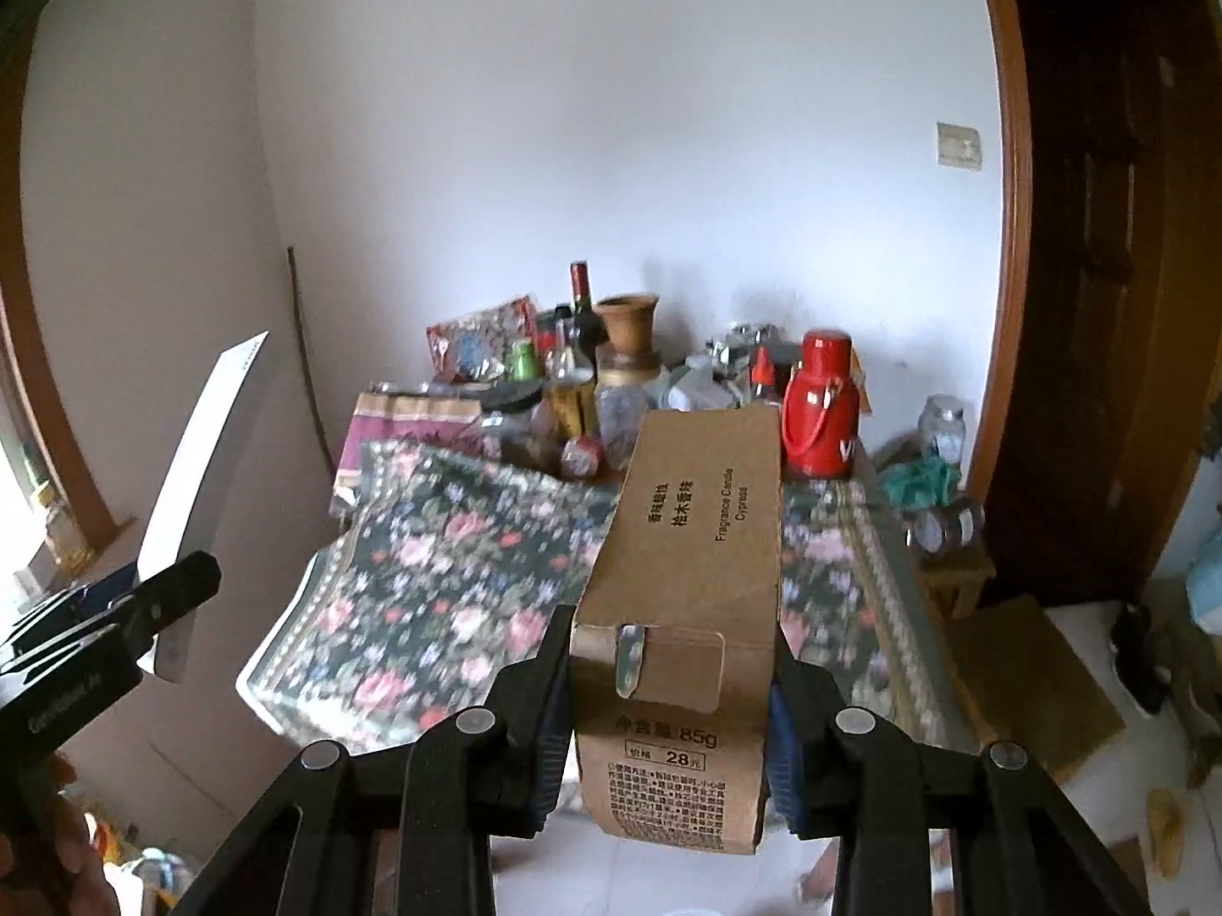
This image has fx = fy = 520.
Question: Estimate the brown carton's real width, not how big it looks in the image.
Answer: Around 39 mm, I'd say.

